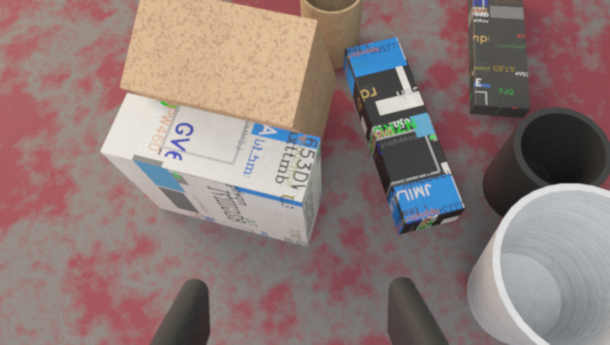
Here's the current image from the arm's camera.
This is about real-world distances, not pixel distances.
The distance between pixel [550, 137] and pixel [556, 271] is 7.8 cm.
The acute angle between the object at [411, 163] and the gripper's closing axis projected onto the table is 76°.
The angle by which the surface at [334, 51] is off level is 89°.
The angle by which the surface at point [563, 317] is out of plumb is 8°.
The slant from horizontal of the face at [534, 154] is 87°.
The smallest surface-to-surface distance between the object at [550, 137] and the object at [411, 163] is 2.2 cm.
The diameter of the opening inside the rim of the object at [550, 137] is 4.4 cm.
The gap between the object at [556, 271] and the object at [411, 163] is 2.4 cm.
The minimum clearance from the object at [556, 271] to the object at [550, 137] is 0.7 cm.
